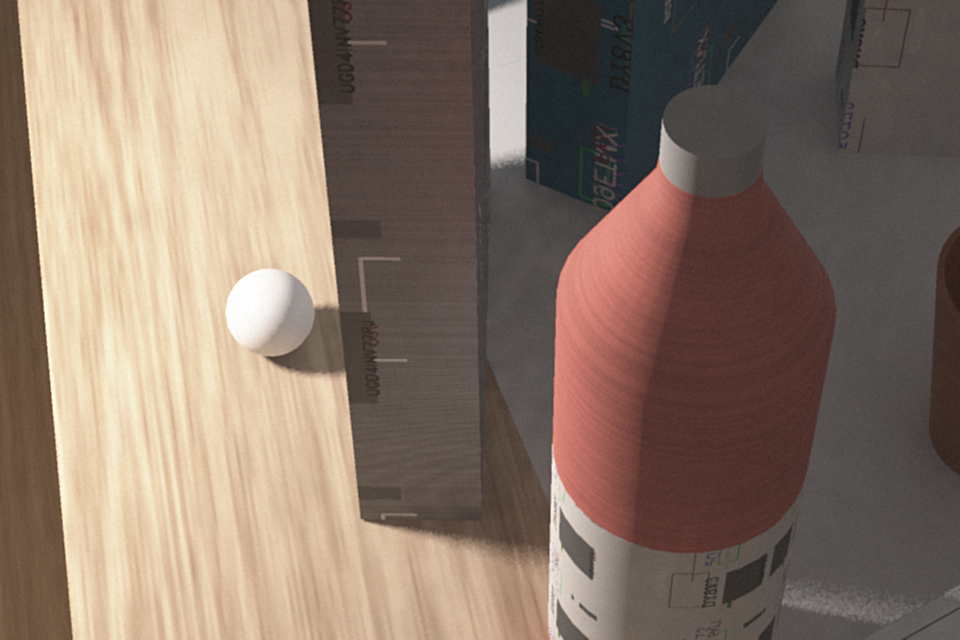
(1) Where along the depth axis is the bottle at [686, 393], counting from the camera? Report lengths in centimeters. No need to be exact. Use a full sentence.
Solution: From the viewpoint of this photo, the bottle at [686, 393] is 60 centimeters away.
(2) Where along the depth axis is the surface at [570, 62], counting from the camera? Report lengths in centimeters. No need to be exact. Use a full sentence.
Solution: From the viewpoint of this photo, the surface at [570, 62] is 91 centimeters away.
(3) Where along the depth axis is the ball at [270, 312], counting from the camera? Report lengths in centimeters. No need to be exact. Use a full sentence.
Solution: From the viewpoint of this photo, the ball at [270, 312] is 89 centimeters away.
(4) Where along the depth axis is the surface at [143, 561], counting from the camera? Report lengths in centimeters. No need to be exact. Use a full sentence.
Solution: From the viewpoint of this photo, the surface at [143, 561] is 85 centimeters away.
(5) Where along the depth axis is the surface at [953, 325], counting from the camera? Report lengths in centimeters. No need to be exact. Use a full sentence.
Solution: From the viewpoint of this photo, the surface at [953, 325] is 80 centimeters away.
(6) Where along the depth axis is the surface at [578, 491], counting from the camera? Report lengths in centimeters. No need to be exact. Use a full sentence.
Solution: From the viewpoint of this photo, the surface at [578, 491] is 67 centimeters away.
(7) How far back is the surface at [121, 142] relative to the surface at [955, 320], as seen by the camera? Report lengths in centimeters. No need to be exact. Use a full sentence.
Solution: Seen from the camera, the surface at [121, 142] lies further off than the surface at [955, 320] by about 21 centimeters.
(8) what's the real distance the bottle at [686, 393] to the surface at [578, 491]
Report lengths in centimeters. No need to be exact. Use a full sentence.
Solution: distance from the bottle at [686, 393] to the surface at [578, 491] is roughly 8 centimeters
